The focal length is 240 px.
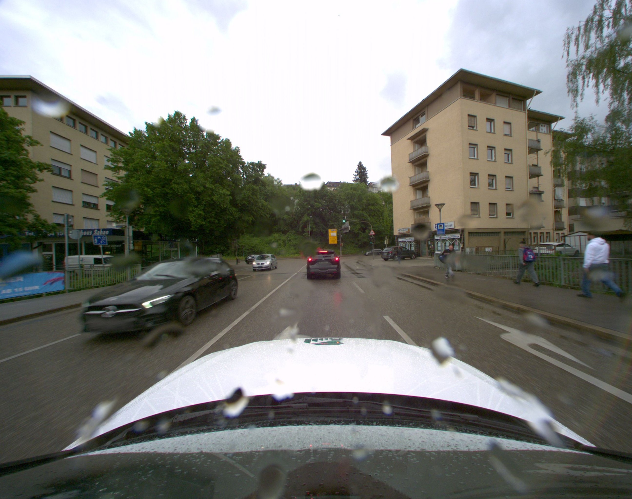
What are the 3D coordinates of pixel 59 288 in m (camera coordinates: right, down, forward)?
(-11.12, 1.69, 10.07)

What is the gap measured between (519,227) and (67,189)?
48723 mm

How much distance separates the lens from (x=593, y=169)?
666 inches

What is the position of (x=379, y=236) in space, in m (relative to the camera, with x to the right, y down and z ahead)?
(15.28, -2.89, 61.43)

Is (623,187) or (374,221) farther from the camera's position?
(374,221)

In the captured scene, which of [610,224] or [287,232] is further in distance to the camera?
[287,232]

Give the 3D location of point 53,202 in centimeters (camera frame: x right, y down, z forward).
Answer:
(-2720, -456, 2405)

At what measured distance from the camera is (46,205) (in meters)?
23.5

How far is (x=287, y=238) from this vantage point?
6364 cm

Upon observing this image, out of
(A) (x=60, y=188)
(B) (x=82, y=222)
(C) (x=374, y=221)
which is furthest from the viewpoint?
(C) (x=374, y=221)

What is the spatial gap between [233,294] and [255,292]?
1.10 m

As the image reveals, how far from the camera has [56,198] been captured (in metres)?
24.6

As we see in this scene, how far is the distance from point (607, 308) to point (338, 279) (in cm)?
889

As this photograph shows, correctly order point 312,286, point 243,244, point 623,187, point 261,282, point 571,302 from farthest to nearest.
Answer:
point 243,244 → point 623,187 → point 261,282 → point 312,286 → point 571,302

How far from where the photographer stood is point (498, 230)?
2422cm

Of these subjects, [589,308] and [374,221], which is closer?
[589,308]

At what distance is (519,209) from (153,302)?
32306mm

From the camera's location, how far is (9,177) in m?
13.2

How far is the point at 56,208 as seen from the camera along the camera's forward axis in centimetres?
2437

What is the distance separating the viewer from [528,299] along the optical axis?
6330mm

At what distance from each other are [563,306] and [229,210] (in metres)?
23.2

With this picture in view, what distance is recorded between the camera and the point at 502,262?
10.3m

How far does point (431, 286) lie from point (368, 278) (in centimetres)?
360
